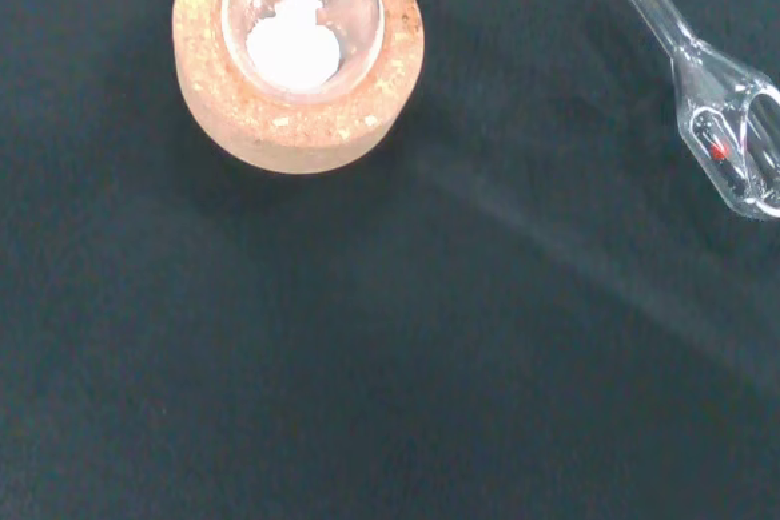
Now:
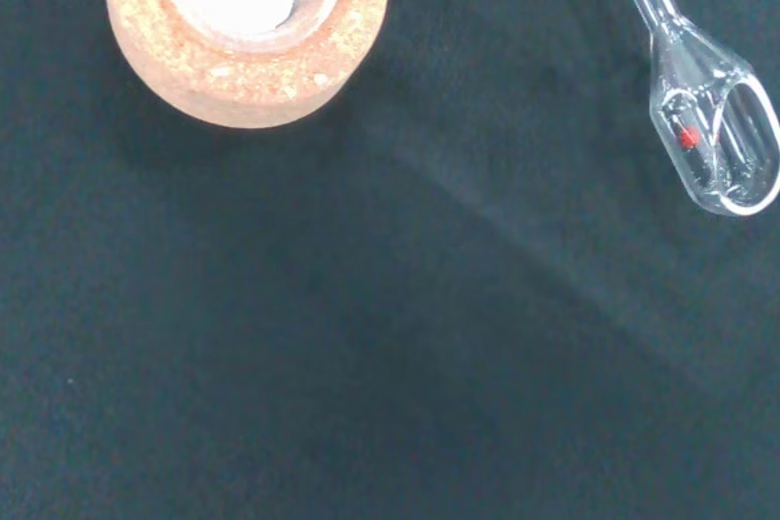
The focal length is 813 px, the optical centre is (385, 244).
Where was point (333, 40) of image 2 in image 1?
[378, 86]
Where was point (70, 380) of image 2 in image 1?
[163, 411]
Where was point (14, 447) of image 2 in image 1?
[117, 475]
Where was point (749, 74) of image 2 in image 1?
[769, 85]
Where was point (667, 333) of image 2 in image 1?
[719, 337]
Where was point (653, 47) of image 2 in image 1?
[675, 71]
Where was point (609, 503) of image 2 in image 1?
[681, 505]
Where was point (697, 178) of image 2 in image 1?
[732, 187]
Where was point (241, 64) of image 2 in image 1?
[298, 114]
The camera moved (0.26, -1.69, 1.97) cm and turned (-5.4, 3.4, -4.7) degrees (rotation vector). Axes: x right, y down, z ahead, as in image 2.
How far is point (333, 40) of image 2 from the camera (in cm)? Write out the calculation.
Same point in image 1: (378, 86)
Lens distortion: small
Corrected for the turn = (378, 86) rotated by (5.4, -3.4, 4.7) degrees = (345, 2)
Parallax in y = 2 - 40 = -38 px
Pixels from centre = 2 - 244 = -242 px
Depth = (focal length · move down - pixels from centre · move ahead) / parallax = (813 · (-1.69) - (-242) · 1.97) / (-38) = (-1373.97 - (-476.74)) / (-38) = -897.23 / (-38) = 23.6 cm
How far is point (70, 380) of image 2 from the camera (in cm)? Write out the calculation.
Same point in image 1: (163, 411)
Lens distortion: small
Corrected for the turn = (163, 411) rotated by (5.4, -3.4, 4.7) degrees = (104, 314)
Parallax in y = 314 - 380 = -66 px
Pixels from centre = 314 - 244 = 70 px
Depth = (focal length · move down - pixels from centre · move ahead) / parallax = (813 · (-1.69) - 70 · 1.97) / (-66) = (-1373.97 - 137.9) / (-66) = -1511.87 / (-66) = 22.9 cm
